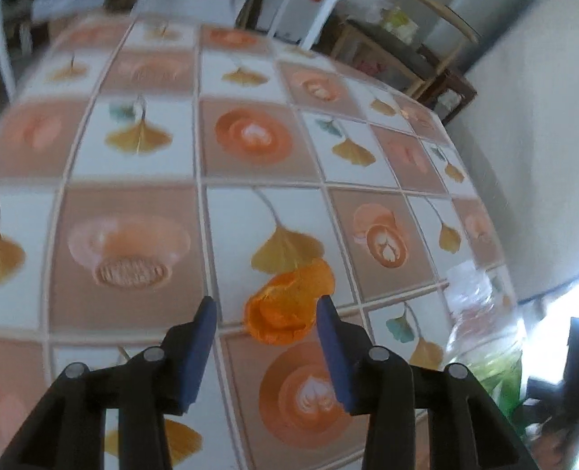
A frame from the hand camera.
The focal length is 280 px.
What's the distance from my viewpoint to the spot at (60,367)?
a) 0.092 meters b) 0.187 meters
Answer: a)
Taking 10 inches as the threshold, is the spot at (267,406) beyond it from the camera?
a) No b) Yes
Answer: a)
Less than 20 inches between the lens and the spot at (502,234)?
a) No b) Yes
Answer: a)
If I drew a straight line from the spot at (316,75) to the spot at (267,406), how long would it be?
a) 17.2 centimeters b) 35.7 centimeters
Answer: b)
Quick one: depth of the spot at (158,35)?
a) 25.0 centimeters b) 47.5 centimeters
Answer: a)
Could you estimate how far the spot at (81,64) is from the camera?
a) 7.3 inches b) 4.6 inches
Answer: a)
